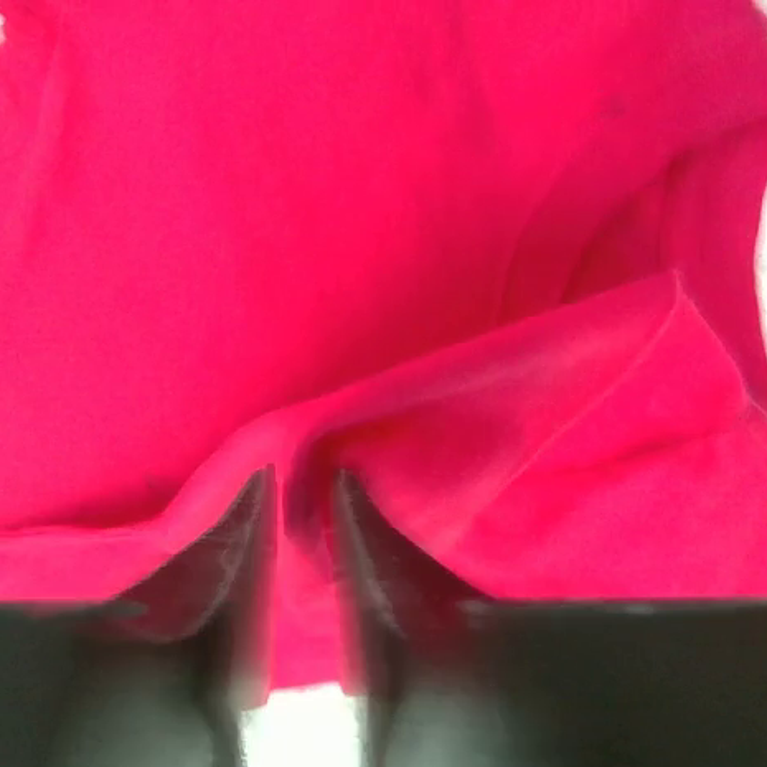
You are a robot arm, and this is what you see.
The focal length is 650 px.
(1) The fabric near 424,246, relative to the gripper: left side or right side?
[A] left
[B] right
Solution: [B] right
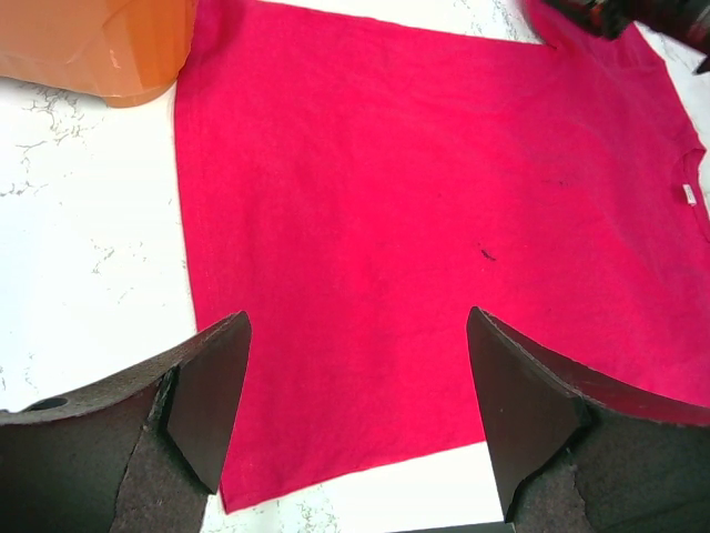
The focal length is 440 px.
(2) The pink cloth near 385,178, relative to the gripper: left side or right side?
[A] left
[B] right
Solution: [B] right
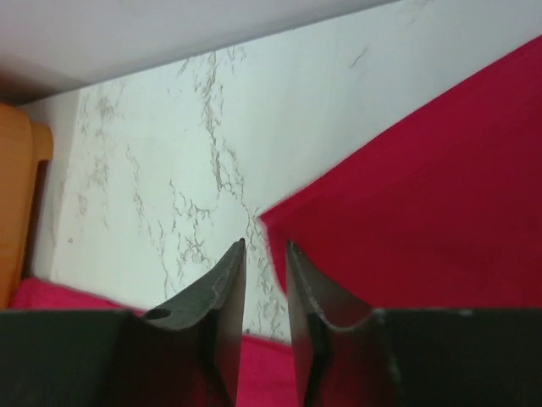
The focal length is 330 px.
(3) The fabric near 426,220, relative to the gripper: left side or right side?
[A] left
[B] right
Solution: [B] right
